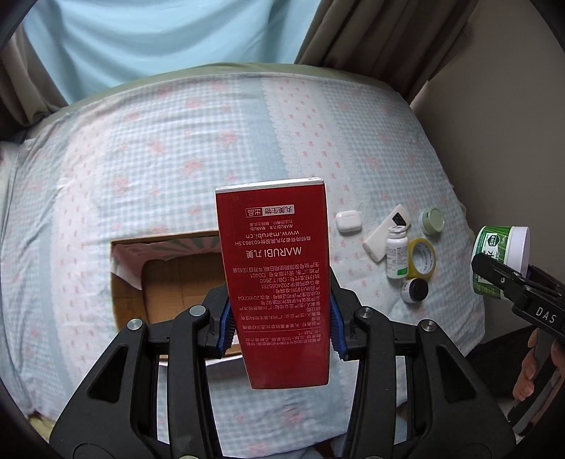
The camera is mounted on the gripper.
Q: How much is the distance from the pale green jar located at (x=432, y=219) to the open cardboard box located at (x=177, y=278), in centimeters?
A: approx 58.0 cm
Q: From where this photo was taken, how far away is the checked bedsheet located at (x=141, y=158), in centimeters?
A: 40.4 cm.
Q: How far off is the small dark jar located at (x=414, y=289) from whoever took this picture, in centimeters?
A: It's 37.8 cm away.
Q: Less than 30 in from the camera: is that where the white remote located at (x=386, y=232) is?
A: yes
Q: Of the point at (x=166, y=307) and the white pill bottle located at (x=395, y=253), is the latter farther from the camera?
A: yes
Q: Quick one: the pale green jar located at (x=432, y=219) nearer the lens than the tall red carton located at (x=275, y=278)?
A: no
